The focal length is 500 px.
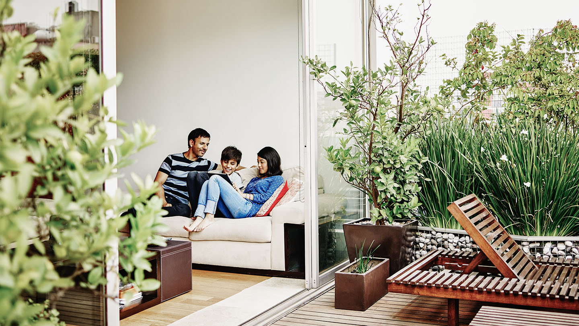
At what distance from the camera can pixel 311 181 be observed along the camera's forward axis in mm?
3695

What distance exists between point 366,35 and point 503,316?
10.5ft

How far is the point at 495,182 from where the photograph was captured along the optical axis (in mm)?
3836

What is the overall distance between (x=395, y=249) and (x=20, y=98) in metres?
3.17

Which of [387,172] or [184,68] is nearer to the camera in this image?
[387,172]

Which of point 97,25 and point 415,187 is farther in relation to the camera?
point 415,187

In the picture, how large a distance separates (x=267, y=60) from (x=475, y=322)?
13.4 ft

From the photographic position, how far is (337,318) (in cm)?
300

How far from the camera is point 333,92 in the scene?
376 cm

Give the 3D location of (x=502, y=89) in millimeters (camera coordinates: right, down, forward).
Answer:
(2218, -760, 5211)

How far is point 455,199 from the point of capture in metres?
3.91

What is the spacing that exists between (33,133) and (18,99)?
0.06 m

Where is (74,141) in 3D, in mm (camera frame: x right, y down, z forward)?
(-461, -47, 1070)

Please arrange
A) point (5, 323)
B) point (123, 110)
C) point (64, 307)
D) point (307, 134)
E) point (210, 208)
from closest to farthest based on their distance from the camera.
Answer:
point (5, 323), point (64, 307), point (307, 134), point (210, 208), point (123, 110)

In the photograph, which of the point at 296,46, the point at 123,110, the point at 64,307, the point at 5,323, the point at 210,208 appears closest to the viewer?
the point at 5,323

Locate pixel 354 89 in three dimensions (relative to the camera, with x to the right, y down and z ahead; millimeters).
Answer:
(491, -555, 3760)

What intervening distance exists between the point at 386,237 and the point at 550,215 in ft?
3.85

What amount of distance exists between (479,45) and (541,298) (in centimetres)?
335

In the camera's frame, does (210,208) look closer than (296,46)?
Yes

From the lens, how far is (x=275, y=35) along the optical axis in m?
5.56

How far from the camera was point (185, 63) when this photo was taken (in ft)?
19.9

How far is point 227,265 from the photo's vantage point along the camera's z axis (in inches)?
168

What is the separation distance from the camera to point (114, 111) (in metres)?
2.01
